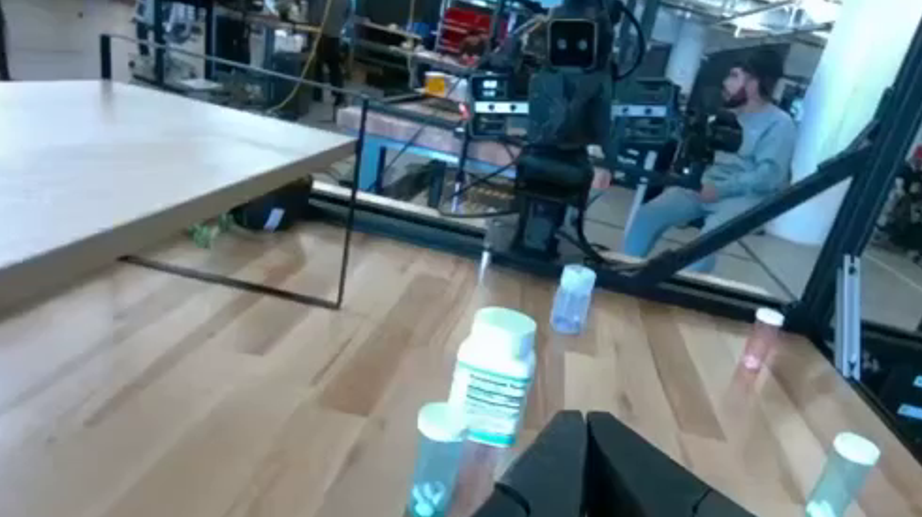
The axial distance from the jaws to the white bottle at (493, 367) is 25.0 centimetres.
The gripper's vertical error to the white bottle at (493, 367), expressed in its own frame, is 9.1 centimetres down.
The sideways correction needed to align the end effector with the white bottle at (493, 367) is 3.8 centimetres to the left.
